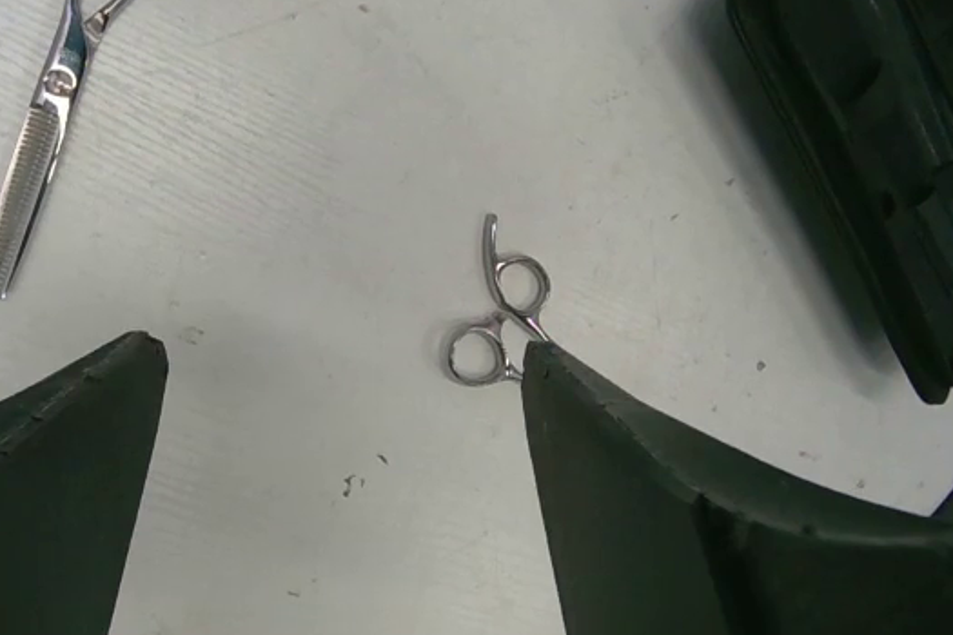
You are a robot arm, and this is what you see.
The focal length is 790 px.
Input: Project the fingertip-to-silver scissors at (78, 33) vector onto the approach axis: how long is it? (in cm)
Output: Approximately 13.4 cm
Input: How far should the hand move laterally to line up with the black case at (928, 19)? (in cm)
Output: 26.2 cm to the right
Input: Do we move right or left to line up with the silver scissors at (78, 33)?
Output: Left
Input: Tell me the distance from the viewpoint to the black case at (928, 19). (in cm)
Output: Approximately 35.9 cm
